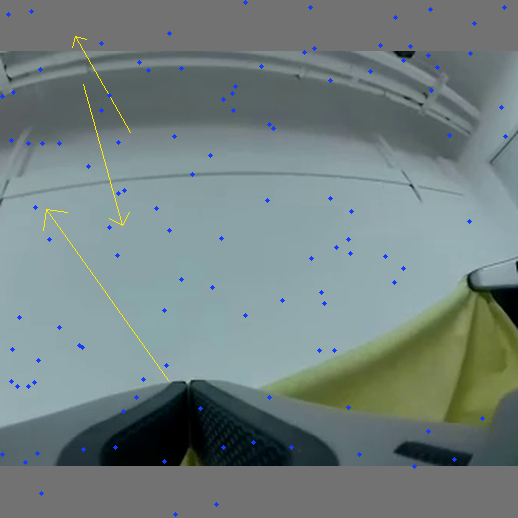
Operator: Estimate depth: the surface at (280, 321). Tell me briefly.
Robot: Close to 80.1 cm.
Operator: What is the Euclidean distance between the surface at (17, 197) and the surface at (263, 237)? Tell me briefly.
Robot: It's about 117.0 cm.
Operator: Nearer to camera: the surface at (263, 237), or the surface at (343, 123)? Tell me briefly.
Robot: The surface at (263, 237), by the look of it.
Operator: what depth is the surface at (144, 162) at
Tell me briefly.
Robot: The camera is 98.7 cm from the surface at (144, 162).
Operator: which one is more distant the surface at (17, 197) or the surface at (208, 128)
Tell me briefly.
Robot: The surface at (208, 128) is more distant.
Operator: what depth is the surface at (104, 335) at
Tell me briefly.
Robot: Its depth is about 58.8 cm.
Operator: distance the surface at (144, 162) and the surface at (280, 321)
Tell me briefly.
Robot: I'd say 93.5 cm.
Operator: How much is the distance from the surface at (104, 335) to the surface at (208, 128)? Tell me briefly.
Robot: About 122.4 cm, straight-line.
